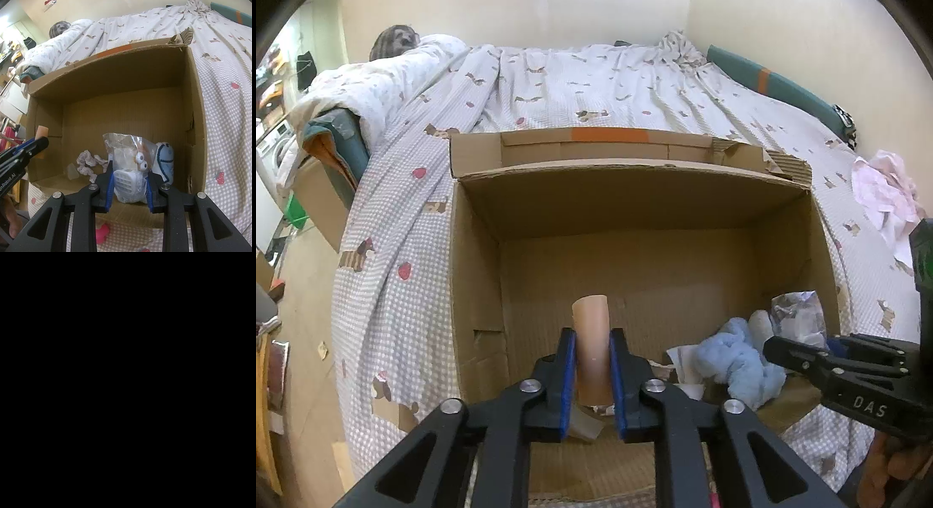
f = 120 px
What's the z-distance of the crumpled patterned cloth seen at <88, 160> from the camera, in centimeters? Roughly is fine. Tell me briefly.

Maybe 21 centimetres.

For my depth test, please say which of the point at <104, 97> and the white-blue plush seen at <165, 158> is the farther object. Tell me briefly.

I think the point at <104, 97>.

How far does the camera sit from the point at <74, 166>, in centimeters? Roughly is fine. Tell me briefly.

Roughly 24 centimetres from the viewpoint.

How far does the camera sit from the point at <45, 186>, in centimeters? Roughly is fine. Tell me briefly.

Somewhere near 17 centimetres.

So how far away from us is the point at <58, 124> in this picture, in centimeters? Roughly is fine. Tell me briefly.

Approximately 26 centimetres.

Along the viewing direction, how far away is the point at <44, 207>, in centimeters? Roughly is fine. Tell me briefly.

5 centimetres or so.

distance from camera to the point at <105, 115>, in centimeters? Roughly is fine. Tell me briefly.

Somewhere near 23 centimetres.

